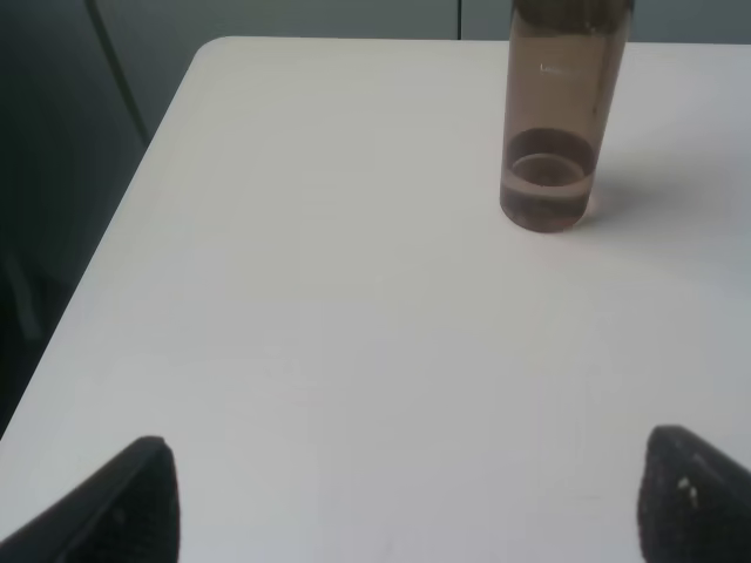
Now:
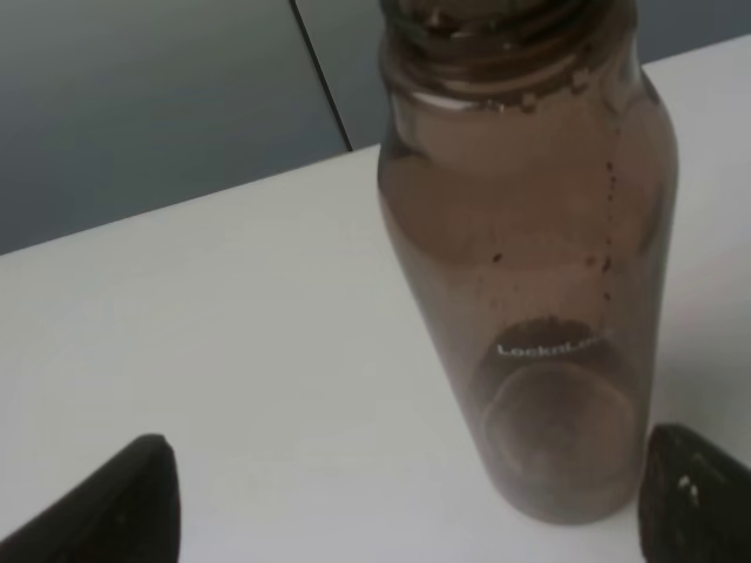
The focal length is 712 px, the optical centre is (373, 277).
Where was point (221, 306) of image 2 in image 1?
[366, 99]
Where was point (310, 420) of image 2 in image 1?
[406, 162]
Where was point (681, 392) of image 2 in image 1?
[613, 198]
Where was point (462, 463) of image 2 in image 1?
[485, 199]
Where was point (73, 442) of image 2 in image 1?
[266, 139]
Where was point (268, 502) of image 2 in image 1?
[374, 190]
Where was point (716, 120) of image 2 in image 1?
[692, 86]
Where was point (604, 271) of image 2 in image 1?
[592, 41]
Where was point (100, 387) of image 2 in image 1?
[286, 118]
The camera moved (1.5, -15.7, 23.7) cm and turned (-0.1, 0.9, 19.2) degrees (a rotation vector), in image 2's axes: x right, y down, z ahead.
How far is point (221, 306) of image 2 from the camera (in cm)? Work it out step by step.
Same point in image 1: (366, 99)
Lens distortion: small
Without the rotation = (366, 99) rotated by (0.1, -0.9, -19.2) degrees = (297, 112)
Disparity in y = 112 - 306 = -194 px
Pixels from centre = 112 - 277 = -165 px
Depth = (focal length × move down - pixels from centre × move ahead) / disparity = (712 × (-15.7) - (-165) × 23.7) / (-194) = (-11178.4 - (-3910.5)) / (-194) = -7267.9 / (-194) = 37.5 cm
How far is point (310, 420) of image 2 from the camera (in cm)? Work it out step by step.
Same point in image 1: (406, 162)
Lens distortion: small
Without the rotation = (406, 162) rotated by (0.1, -0.9, -19.2) degrees = (355, 158)
Disparity in y = 158 - 420 = -262 px
Pixels from centre = 158 - 277 = -119 px
Depth = (focal length × move down - pixels from centre × move ahead) / disparity = (712 × (-15.7) - (-119) × 23.7) / (-262) = (-11178.4 - (-2820.3)) / (-262) = -8358.1 / (-262) = 31.9 cm
